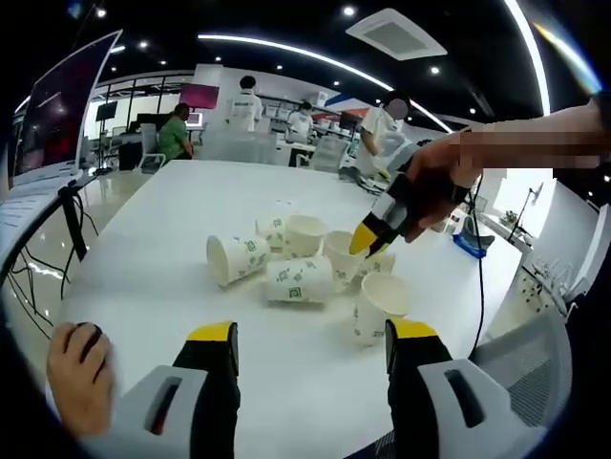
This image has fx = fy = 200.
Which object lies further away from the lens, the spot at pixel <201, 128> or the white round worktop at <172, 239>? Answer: spot at pixel <201, 128>
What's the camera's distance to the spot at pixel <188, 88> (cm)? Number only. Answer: 160.7
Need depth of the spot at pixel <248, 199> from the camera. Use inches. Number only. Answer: 23.2
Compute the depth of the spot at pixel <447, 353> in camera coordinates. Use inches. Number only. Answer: 2.4
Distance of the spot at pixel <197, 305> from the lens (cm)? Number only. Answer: 22.9
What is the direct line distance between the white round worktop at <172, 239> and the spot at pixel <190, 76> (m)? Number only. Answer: 4.085
